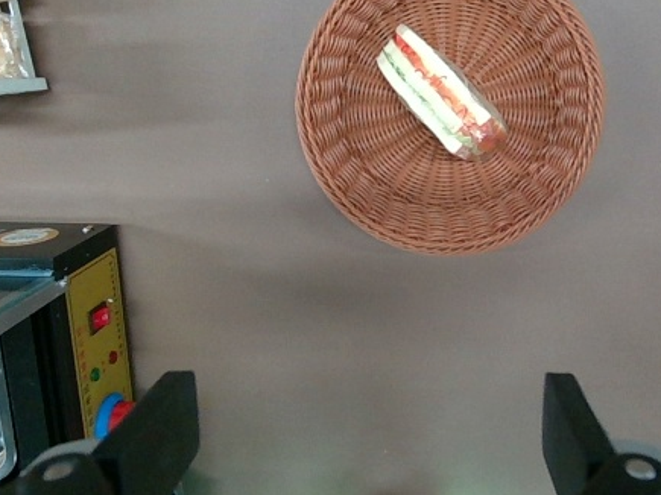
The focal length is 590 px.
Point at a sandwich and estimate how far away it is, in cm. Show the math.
Pixel: (442, 94)
Endpoints: (416, 115), (459, 75)
Apparent size = sqrt((459 - 416)^2 + (115 - 75)^2) = 59 px
Real size ≈ 5.1 cm
Depth = focal length * real size / apparent size = 590 * 5.1 / 59 = 51.0 cm
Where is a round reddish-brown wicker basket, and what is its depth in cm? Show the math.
Pixel: (339, 155)
Endpoints: (313, 32), (587, 168)
Apparent size = sqrt((587 - 313)^2 + (168 - 32)^2) = 306 px
Real size ≈ 29.1 cm
Depth = focal length * real size / apparent size = 590 * 29.1 / 306 = 56.1 cm
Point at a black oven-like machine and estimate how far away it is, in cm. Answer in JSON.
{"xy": [20, 337], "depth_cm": 53.6}
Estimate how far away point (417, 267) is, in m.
0.656
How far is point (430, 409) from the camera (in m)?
0.696
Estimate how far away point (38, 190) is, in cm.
64.4
